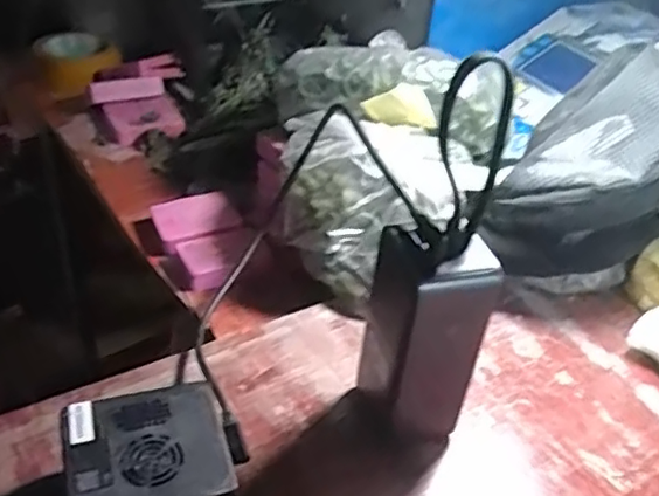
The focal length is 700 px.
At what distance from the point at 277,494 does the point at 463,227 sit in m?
0.176

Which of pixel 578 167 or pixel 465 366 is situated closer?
pixel 465 366

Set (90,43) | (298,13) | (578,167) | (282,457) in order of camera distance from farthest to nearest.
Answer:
(90,43), (298,13), (578,167), (282,457)

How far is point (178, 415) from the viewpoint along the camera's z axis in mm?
357

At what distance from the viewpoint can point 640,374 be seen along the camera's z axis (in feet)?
1.583

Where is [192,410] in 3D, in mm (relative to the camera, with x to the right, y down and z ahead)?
(-70, 83, 359)

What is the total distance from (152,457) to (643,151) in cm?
37.6

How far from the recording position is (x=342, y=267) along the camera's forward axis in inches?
19.83

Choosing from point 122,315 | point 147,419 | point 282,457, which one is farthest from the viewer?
point 122,315

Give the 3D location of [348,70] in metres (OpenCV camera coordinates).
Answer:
(0.015, -0.136, 0.537)

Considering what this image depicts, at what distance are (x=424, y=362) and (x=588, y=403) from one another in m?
0.156

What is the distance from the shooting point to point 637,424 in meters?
0.447

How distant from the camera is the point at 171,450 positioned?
0.341 metres

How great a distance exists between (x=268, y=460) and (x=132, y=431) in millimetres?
87

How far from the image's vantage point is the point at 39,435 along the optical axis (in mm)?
398

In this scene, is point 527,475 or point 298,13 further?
point 298,13

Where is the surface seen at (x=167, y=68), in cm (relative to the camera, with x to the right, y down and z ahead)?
(-18.6, -20.6, 80.6)

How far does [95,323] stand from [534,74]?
87.6 cm

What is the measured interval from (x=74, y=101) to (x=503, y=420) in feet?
1.946

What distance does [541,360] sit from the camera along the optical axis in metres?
0.485

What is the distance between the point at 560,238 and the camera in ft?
1.745

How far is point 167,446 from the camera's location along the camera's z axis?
343 mm

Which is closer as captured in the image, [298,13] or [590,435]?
[590,435]
